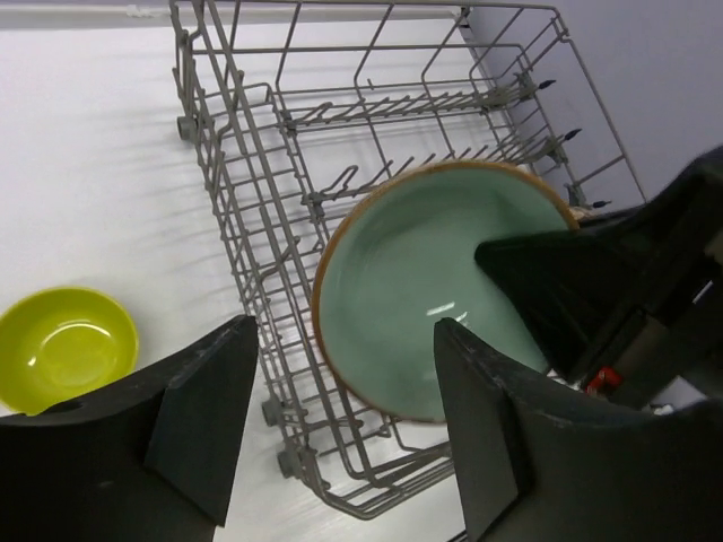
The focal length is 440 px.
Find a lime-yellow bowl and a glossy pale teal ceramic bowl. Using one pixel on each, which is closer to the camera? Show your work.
Lime-yellow bowl: at (69, 339), depth ≈ 41.0 cm
Glossy pale teal ceramic bowl: at (398, 271), depth ≈ 20.9 cm
Comparison: 20.9 < 41.0
Answer: glossy pale teal ceramic bowl
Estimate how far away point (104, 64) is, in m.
0.506
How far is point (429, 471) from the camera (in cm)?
36.2
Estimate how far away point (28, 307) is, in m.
0.377
